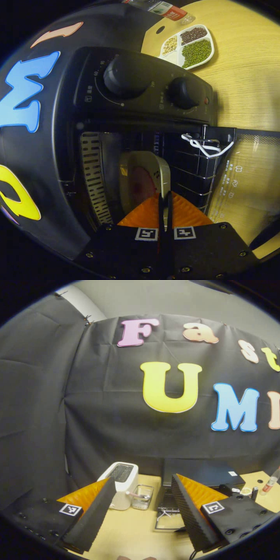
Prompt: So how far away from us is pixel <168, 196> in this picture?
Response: Approx. 11.8 centimeters.

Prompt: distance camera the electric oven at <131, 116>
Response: Approx. 9.8 centimeters.

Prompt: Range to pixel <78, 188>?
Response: Approx. 8.4 centimeters.

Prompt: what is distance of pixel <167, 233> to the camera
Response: Approx. 5.9 centimeters.

